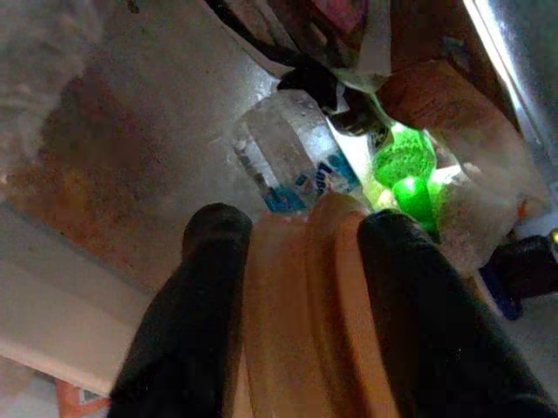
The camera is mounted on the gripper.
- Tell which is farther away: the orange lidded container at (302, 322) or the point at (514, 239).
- the point at (514, 239)
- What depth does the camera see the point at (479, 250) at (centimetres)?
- approximately 34.6 cm
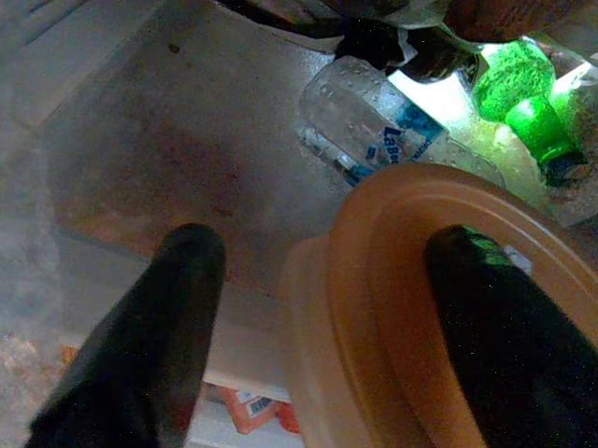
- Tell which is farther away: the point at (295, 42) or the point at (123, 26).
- the point at (295, 42)
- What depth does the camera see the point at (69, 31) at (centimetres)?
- approximately 19.3 cm
